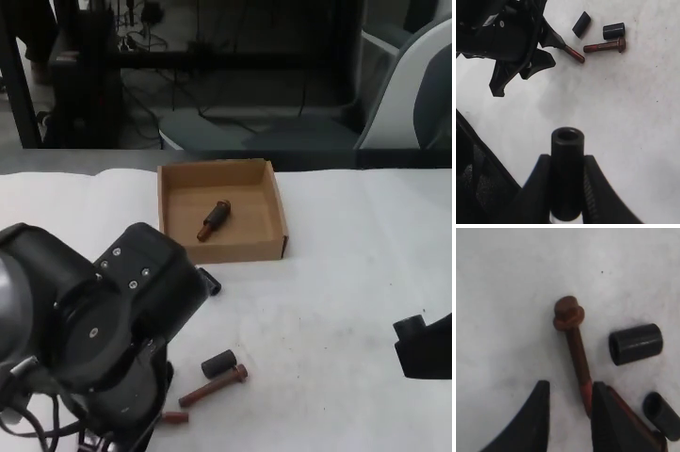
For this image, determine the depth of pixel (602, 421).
roughly 9.3 centimetres
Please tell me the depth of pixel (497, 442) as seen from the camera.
roughly 7.4 centimetres
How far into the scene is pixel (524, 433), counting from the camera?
roughly 7.8 centimetres
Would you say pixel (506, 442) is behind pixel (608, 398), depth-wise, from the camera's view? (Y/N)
N
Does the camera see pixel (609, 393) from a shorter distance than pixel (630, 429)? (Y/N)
N
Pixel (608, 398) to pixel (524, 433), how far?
roughly 3.9 centimetres
